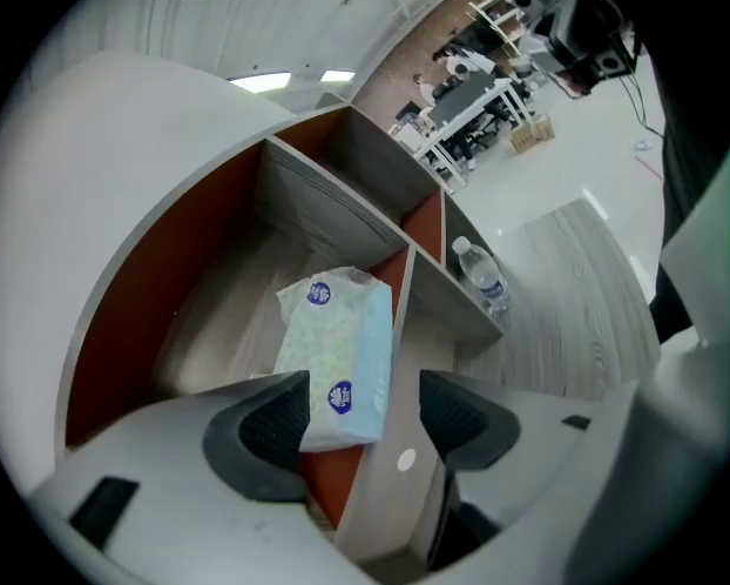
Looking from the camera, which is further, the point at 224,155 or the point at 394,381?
the point at 394,381

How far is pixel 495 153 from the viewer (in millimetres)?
2149

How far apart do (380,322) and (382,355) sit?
29 millimetres

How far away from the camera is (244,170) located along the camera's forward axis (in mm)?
140

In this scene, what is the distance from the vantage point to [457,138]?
2144 mm

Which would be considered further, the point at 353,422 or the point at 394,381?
the point at 394,381

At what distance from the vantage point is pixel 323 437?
99 millimetres

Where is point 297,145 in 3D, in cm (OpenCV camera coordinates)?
(-10.6, -22.9, 21.8)

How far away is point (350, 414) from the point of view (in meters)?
0.10

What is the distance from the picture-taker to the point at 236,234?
0.22 meters

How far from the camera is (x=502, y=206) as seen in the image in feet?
5.30

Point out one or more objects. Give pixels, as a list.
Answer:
- water bottle (485, 275)

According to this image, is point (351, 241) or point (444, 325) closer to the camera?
point (351, 241)

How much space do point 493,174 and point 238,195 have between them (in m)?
3.17

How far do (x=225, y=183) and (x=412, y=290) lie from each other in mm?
289

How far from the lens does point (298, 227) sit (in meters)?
0.24

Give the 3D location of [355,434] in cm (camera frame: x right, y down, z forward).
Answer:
(-0.7, 9.0, 9.6)

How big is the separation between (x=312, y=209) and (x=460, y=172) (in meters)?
3.48
